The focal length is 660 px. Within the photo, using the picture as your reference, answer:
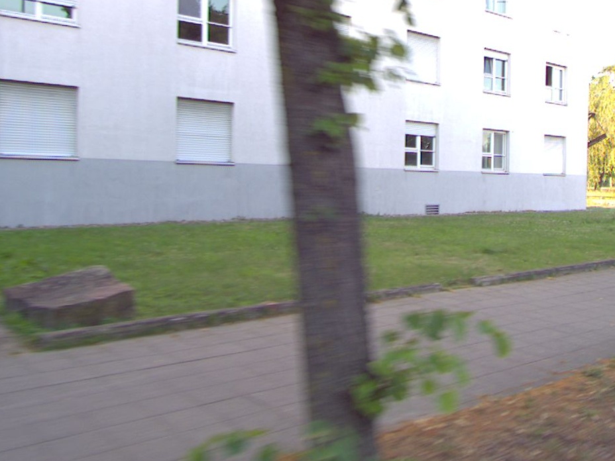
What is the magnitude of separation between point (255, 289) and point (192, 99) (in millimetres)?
9382

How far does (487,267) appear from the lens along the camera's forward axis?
918cm

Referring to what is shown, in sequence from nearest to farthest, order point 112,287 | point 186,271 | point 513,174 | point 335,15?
point 335,15 → point 112,287 → point 186,271 → point 513,174

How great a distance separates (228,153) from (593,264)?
941 centimetres

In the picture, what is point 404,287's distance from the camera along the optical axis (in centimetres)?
752

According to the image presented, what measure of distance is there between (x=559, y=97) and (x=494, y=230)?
42.4 ft

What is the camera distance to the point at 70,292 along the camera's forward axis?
6239mm

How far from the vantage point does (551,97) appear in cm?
2451

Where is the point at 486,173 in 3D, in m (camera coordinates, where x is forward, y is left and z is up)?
(22.27, -6.21, 1.87)

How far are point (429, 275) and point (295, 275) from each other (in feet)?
5.62

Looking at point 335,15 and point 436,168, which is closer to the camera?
point 335,15

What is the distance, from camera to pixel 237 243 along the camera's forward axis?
11.5 meters

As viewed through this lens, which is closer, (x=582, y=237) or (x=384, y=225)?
(x=582, y=237)

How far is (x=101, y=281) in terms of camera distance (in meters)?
6.37

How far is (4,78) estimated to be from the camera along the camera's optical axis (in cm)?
1339

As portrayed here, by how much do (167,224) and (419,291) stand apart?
7740 millimetres

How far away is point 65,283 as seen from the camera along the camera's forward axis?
21.2 ft

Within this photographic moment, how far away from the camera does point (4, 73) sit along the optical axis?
1327 cm

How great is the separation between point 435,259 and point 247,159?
8.01m

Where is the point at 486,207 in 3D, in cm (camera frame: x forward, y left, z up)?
(2240, -622, 76)

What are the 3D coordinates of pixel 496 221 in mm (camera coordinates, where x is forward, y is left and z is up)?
(17360, -5096, 232)

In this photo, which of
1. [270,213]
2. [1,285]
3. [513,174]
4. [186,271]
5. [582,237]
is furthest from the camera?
[513,174]

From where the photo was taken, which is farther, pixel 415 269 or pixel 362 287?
pixel 415 269
